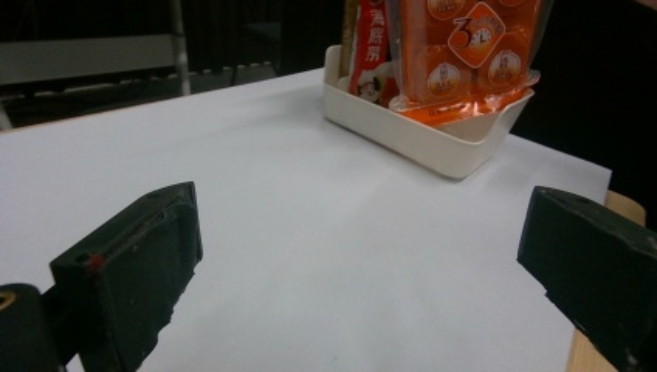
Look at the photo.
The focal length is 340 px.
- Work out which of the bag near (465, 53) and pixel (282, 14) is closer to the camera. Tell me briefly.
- That's the bag near (465, 53).
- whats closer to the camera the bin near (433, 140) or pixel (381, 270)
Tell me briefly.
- Pixel (381, 270), by the look of it.
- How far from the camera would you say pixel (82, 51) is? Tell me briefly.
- The depth is 143.7 cm.
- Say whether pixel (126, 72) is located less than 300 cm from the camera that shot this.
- yes
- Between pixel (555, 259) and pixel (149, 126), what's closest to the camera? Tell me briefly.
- Pixel (555, 259) is nearer the lens.
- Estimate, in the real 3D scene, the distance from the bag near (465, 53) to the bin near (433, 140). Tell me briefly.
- Estimated: 9.8 cm.
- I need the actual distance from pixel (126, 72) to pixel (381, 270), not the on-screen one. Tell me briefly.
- It's about 226.4 cm.
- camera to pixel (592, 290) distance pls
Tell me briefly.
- Roughly 6.7 cm from the viewpoint.
